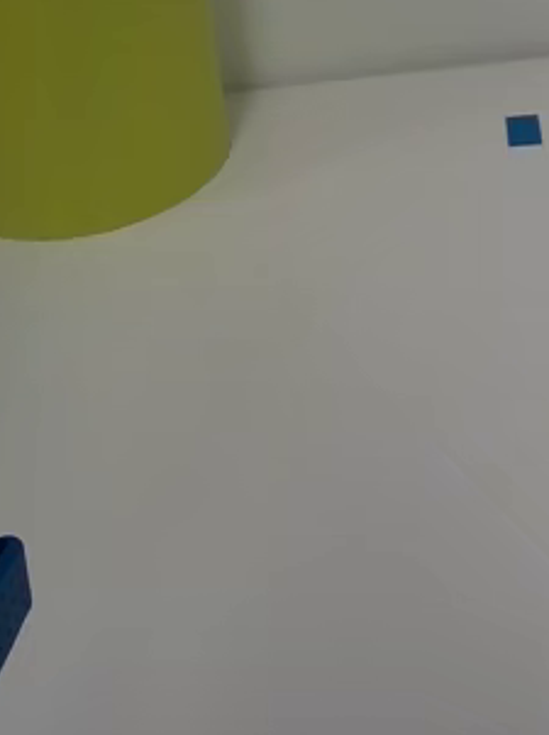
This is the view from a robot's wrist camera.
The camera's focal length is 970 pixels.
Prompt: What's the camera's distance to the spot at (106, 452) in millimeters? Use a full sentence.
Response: The depth at the spot at (106, 452) is 399 millimetres.

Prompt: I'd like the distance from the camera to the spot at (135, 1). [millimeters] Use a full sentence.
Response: The range from the camera to the spot at (135, 1) is 463 millimetres.

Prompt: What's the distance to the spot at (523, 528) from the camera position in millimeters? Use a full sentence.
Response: The spot at (523, 528) appears at a camera distance of 314 millimetres.

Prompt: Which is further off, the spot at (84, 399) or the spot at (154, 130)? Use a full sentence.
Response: Measured from the camera, the farther of the spot at (84, 399) and the spot at (154, 130) is the spot at (154, 130).

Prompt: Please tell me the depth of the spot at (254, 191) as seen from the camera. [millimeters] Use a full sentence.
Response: Seen from the camera, the spot at (254, 191) lies at a depth of 540 millimetres.

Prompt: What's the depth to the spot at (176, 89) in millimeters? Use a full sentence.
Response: From the lens, the spot at (176, 89) is about 509 millimetres away.

